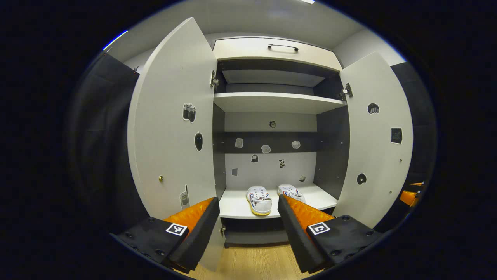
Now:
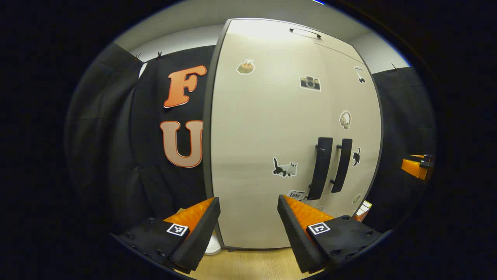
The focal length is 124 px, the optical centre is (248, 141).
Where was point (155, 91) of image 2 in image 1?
hidden
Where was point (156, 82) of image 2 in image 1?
hidden
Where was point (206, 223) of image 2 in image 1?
on the gripper
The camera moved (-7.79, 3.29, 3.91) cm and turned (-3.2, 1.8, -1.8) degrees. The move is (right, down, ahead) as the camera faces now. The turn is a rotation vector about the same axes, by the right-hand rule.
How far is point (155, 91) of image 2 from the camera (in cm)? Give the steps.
In image 1: hidden, so can't triangulate
Depth by eye ≈ 67.8 cm
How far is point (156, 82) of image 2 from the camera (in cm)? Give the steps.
In image 1: hidden, so can't triangulate
Depth by eye ≈ 67.1 cm
